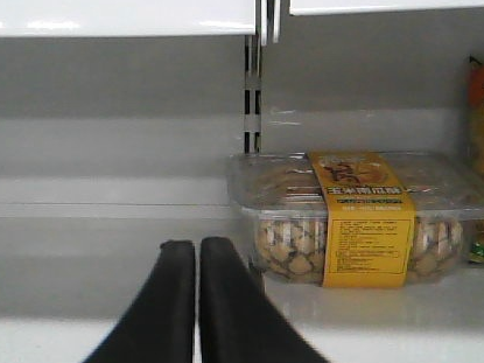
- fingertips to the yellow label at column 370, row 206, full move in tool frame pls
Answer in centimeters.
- 15.7 cm right, then 16.1 cm down, then 33.7 cm forward.
